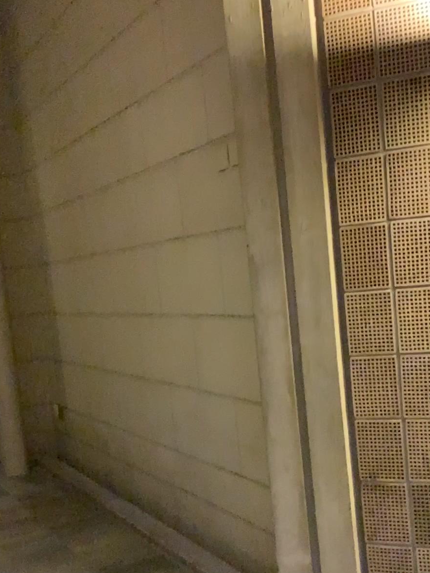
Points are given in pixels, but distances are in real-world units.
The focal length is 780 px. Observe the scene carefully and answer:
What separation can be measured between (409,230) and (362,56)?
0.66 metres

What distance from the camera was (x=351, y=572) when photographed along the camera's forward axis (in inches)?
119

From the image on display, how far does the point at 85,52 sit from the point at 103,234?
1.15 meters

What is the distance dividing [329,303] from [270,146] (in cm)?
64

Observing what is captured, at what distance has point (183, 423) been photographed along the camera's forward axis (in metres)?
4.27

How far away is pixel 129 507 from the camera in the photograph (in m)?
4.80

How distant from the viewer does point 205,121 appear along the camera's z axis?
371 cm

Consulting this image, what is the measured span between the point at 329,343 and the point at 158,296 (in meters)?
1.61

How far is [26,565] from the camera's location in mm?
3964

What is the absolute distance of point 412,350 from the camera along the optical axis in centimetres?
291

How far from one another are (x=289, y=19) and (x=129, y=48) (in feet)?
5.53

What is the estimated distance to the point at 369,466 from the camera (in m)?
3.00

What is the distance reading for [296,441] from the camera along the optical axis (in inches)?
122

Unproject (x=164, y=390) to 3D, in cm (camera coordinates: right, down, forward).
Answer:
(-29, 60, 445)

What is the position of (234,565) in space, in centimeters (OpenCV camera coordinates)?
(10, 140, 381)

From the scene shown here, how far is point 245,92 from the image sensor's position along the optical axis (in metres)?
3.07

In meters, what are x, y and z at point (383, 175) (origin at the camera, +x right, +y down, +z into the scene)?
(0.63, -0.41, 2.92)
